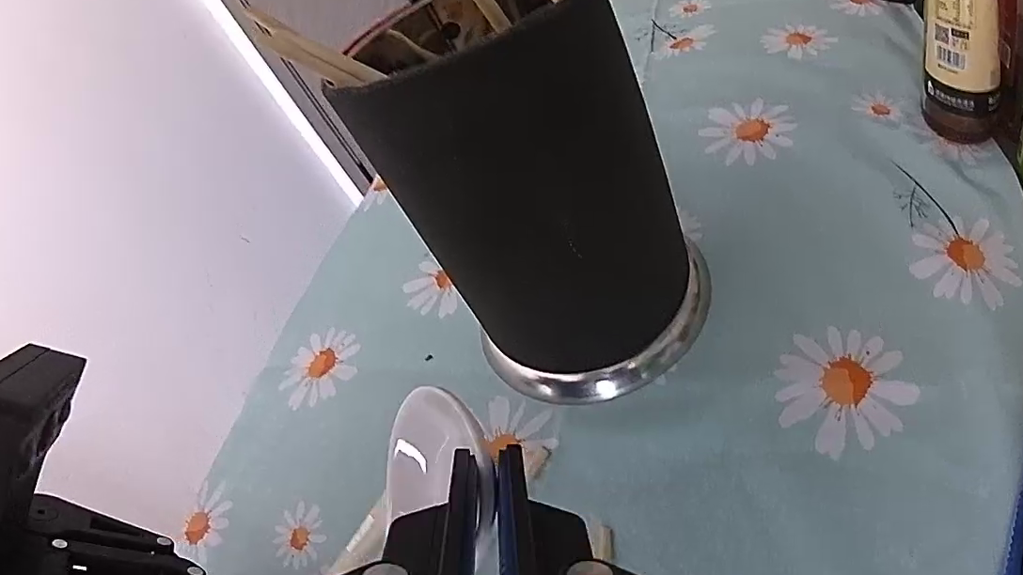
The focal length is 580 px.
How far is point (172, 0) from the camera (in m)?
1.24
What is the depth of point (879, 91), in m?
0.29
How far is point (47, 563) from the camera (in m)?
0.16
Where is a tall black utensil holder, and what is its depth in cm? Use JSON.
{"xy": [516, 147], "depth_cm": 16.9}
